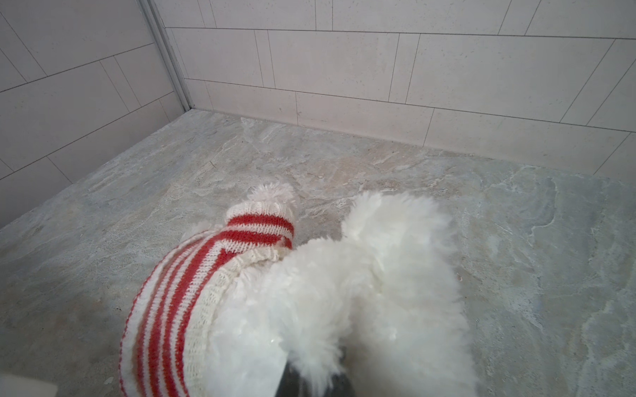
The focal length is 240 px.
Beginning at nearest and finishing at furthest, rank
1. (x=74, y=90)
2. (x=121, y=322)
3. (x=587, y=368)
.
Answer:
(x=587, y=368)
(x=121, y=322)
(x=74, y=90)

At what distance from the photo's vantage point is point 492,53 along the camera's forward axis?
445 millimetres

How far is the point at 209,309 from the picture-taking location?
4.74 inches

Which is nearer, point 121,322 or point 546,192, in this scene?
point 121,322

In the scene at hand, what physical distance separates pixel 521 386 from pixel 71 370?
501mm

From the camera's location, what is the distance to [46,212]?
450 millimetres

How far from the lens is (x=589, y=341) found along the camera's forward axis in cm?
27.0

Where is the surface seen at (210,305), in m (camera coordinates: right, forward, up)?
(-0.057, 0.121, -0.053)

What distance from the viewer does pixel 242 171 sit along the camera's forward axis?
518 mm

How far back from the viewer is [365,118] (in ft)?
1.973

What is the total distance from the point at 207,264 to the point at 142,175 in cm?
50.6

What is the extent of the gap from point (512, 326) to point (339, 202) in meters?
0.281

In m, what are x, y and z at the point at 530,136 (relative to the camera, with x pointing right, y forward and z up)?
(0.415, 0.491, 0.111)

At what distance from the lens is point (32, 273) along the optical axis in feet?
1.155

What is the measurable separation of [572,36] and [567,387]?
0.462 meters

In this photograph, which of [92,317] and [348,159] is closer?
[92,317]

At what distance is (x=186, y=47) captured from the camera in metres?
0.681

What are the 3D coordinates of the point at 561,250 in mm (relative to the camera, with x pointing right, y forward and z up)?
(351, 354, -71)

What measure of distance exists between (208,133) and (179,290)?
0.591 metres

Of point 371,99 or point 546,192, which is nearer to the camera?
point 546,192

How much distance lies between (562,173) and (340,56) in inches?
19.20

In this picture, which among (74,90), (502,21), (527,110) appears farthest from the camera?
(74,90)

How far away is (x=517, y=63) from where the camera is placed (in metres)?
0.440
